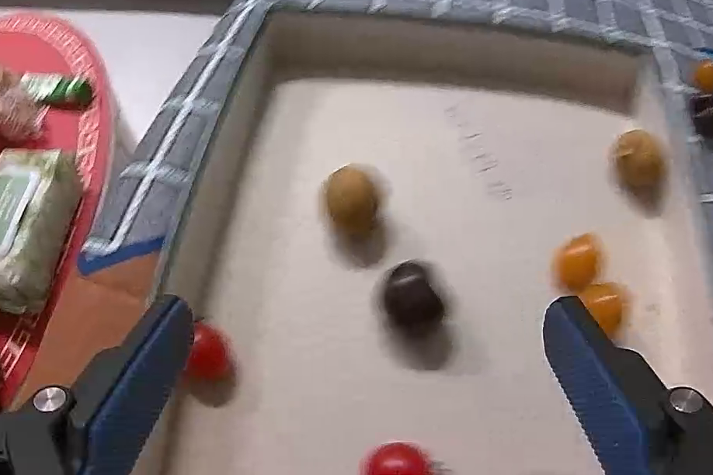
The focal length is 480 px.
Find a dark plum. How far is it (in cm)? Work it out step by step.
Location: (412, 295)
Endpoints: (385, 313), (436, 289)
Apparent size = sqrt((436 - 385)^2 + (313 - 289)^2) = 56 px
Real size: about 2.0 cm
Distance = focal length * real size / apparent size = 480 * 2.0 / 56 = 17.1 cm
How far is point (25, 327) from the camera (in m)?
0.345
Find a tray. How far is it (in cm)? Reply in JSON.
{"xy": [442, 40], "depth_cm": 24.2}
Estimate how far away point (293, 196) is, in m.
0.207
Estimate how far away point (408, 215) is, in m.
0.202
